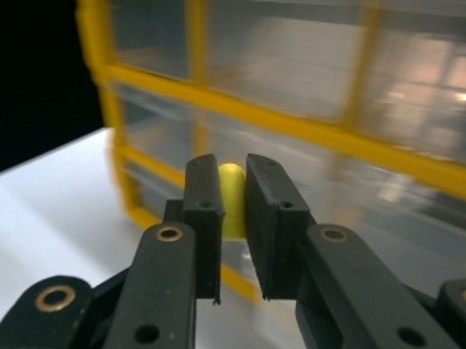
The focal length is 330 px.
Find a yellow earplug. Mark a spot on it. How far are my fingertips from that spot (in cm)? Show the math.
Where the fingertips would meet: pixel (227, 185), depth: about 11.2 cm
Yellow earplug: pixel (231, 172), depth: about 10.0 cm
Forward = object depth - fingertip depth = 10.0 - 11.2 = -1.2 cm
Right of the fingertips: about 0.0 cm
Down from the fingertips: about -0.5 cm
Total distance = sqrt(forward^2 + right^2 + down^2) = sqrt((-1.2)^2 + 0.0^2 + (-0.5)^2) = 1.3 cm
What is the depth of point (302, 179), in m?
0.231
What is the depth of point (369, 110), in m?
0.186
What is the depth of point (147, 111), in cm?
33.1
